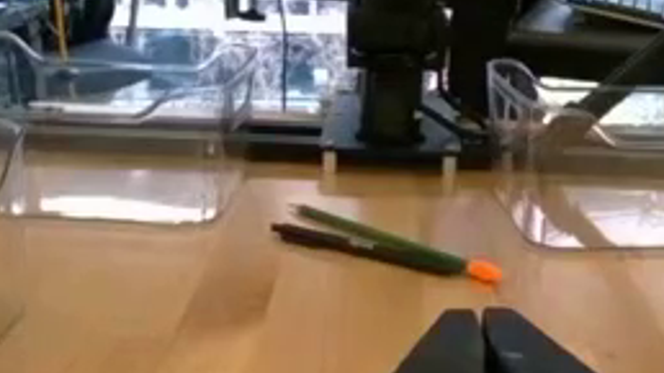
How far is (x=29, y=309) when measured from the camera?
0.505 meters

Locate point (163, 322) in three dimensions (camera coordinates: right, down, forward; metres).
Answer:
(-0.096, 0.079, 0.490)

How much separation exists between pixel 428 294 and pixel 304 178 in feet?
0.766

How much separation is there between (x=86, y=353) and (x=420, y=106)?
1.342 feet

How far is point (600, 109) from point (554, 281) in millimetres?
227

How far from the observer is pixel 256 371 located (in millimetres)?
439

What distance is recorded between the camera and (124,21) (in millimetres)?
3245

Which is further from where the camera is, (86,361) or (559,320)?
(559,320)

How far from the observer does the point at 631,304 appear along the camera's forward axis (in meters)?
0.512

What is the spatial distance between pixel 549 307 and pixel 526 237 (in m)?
0.109

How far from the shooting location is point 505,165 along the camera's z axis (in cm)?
68.0

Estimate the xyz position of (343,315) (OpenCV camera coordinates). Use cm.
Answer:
(0.8, 7.7, 49.7)

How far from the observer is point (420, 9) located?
27.87 inches

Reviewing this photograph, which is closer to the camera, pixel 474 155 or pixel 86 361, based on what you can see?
pixel 86 361

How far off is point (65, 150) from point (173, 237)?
0.746 ft

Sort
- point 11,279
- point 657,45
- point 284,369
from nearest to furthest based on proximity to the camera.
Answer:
point 284,369 < point 11,279 < point 657,45

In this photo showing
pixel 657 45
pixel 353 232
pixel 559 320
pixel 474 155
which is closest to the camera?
pixel 559 320

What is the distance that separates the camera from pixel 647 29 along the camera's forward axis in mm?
1049

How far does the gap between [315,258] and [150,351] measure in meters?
0.148

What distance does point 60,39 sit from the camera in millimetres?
2458

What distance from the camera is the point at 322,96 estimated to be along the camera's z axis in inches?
35.90

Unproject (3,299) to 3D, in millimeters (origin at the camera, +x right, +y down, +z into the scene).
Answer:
(-193, 68, 510)
